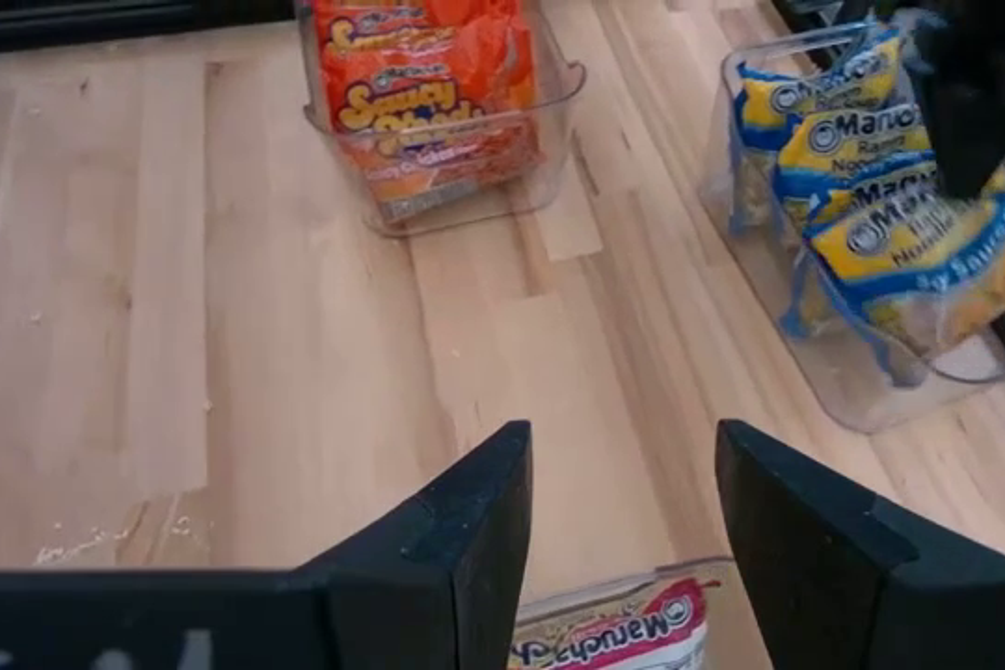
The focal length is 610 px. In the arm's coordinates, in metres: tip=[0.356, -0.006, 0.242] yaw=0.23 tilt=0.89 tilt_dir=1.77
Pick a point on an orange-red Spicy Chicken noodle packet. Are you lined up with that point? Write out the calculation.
Orange-red Spicy Chicken noodle packet: at (427, 58)
Going straight down, the gripper lands at: (582, 583)
Gap right in the image ≈ -0.101 m
Gap up in the image ≈ 0.309 m
Image right, in the arm's axes = (cos(yaw), sin(yaw)) = (cos(0.23), sin(0.23)) = (0.974, 0.228)
Image up, in the arm's axes = (-sin(yaw), cos(yaw)) = (-0.228, 0.974)
Move = gap right · image right + gap up · image up = -0.101 · (0.974, 0.228) + 0.309 · (-0.228, 0.974) = (-0.169, 0.278) m
Goal = tip + move = (0.356, -0.006) + (-0.169, 0.278) = (0.187, 0.272) m
Length of the move = √((-0.169)² + 0.278²) = 0.325 m
Lined up (within 0.02 m)? 0.325 ≥ 0.02, so no
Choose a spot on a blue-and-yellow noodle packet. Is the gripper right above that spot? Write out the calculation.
Blue-and-yellow noodle packet: at (933, 259)
Going straight down, the gripper lands at: (582, 583)
Gap right in the image ≈ 0.199 m
Gap up in the image ≈ 0.173 m
Image right, in the arm's axes = (cos(yaw), sin(yaw)) = (cos(0.23), sin(0.23)) = (0.974, 0.228)
Image up, in the arm's axes = (-sin(yaw), cos(yaw)) = (-0.228, 0.974)
Move = gap right · image right + gap up · image up = 0.199 · (0.974, 0.228) + 0.173 · (-0.228, 0.974) = (0.154, 0.214) m
Goal = tip + move = (0.356, -0.006) + (0.154, 0.214) = (0.510, 0.208) m
Length of the move = √(0.154² + 0.214²) = 0.264 m
Lined up (within 0.02 m)? 0.264 ≥ 0.02, so no
